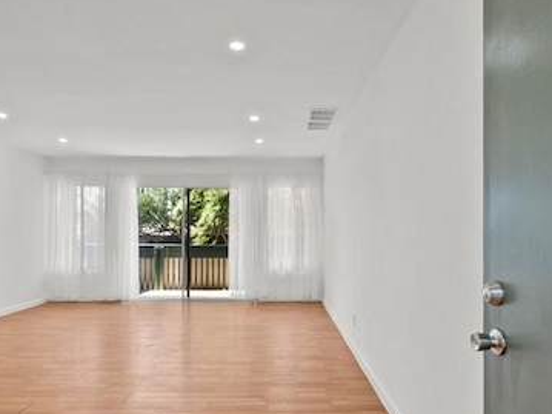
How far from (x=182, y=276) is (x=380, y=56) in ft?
21.0

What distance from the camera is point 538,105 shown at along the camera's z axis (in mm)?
1010

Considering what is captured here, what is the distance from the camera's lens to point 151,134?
21.3 feet

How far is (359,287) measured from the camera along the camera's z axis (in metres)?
4.65

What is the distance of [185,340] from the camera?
18.0 feet

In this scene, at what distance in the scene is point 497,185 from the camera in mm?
1198

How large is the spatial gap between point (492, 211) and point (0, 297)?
7.65 m

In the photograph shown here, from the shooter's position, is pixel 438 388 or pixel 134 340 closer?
pixel 438 388

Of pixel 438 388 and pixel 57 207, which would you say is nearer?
pixel 438 388

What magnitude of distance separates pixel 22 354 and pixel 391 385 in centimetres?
373

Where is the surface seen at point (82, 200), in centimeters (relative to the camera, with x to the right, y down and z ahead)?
(-335, -10, 860)

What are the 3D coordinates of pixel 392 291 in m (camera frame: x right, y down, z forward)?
(0.78, 0.56, 3.23)

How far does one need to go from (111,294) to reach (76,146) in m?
2.64

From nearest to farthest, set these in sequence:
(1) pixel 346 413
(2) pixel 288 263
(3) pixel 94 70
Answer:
(1) pixel 346 413 < (3) pixel 94 70 < (2) pixel 288 263

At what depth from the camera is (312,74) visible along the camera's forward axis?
3992 mm

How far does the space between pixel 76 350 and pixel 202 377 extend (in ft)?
5.86

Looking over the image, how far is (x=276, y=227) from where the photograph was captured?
8.47 m

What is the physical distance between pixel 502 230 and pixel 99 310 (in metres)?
7.44

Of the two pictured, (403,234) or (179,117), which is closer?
(403,234)

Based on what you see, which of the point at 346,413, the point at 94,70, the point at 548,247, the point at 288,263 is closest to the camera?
the point at 548,247

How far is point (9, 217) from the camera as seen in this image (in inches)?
296

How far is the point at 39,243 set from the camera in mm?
8434

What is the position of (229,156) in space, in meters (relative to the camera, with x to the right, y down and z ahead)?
(-0.77, -0.85, 8.32)
